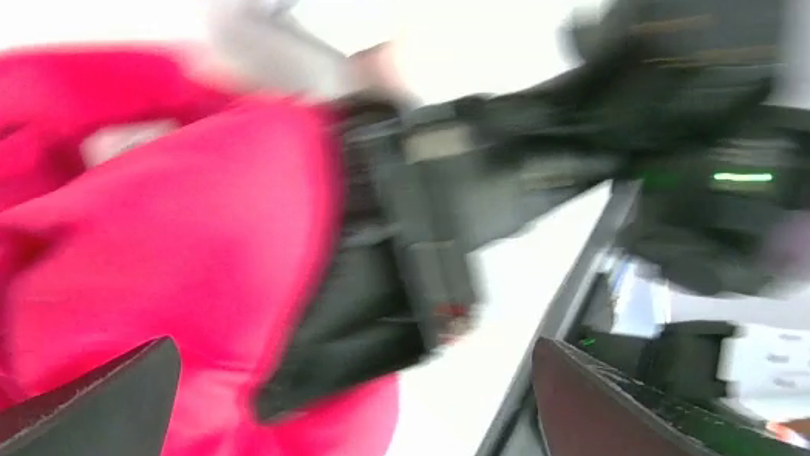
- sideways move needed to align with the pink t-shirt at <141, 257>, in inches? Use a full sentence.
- Taken left-right from the claw, the pink t-shirt at <141, 257> is located 2.4 inches to the left.
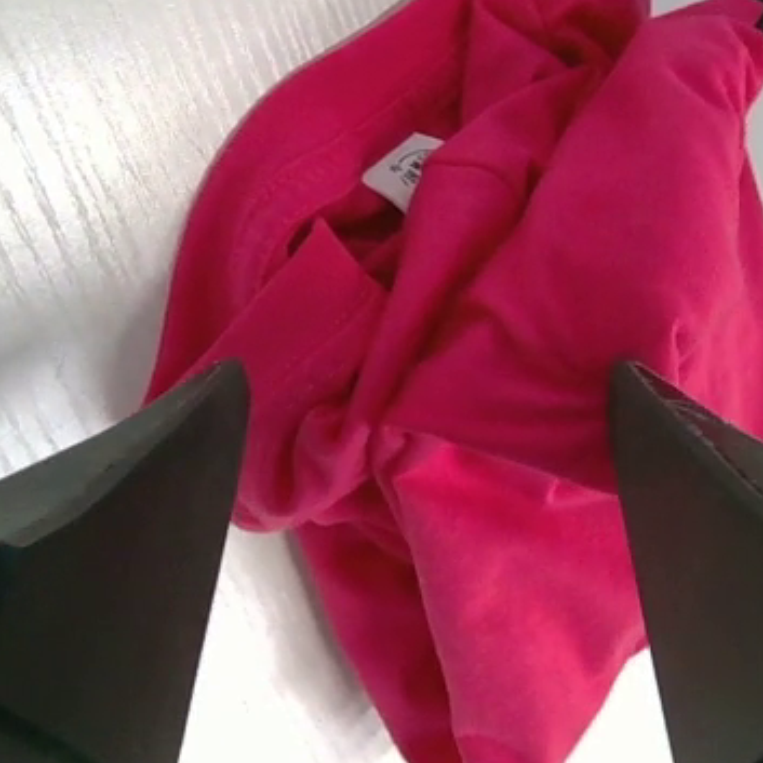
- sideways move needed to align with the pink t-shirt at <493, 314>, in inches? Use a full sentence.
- Taken left-right from the claw, the pink t-shirt at <493, 314> is located 0.6 inches to the right.
